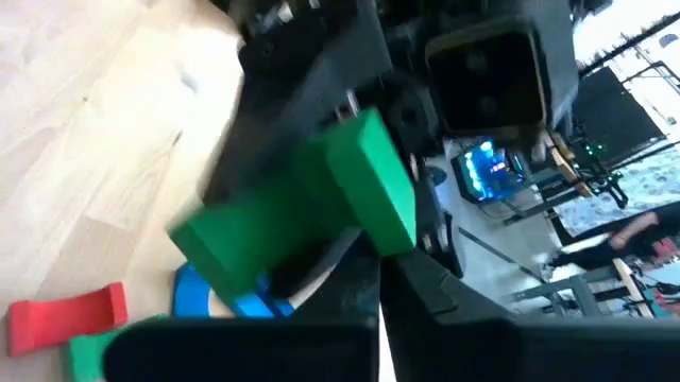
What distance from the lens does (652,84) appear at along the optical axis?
295.1 cm

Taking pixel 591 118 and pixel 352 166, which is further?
pixel 591 118

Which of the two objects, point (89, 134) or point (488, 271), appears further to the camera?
point (488, 271)

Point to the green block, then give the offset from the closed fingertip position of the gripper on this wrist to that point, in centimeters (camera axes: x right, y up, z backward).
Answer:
[308,207], offset (-2.0, 1.4, 0.4)

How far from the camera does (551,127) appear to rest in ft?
0.45

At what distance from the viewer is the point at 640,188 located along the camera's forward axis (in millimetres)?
3073

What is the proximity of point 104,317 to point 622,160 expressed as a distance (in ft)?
13.06

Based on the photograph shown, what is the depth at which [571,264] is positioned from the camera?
3334 millimetres

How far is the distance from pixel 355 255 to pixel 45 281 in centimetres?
27.5

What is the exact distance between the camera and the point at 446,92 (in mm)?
154

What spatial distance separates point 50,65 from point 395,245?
390 mm

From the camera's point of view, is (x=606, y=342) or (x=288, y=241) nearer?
(x=606, y=342)

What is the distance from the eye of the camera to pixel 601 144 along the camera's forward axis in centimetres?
316.4

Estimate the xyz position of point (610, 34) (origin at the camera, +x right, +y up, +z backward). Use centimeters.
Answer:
(233.5, 134.9, -292.5)

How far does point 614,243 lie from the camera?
3.07m

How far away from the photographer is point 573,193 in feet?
10.45

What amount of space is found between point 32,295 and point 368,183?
11.02 inches

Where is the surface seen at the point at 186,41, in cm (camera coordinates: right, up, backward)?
(-20.5, 20.2, -46.1)
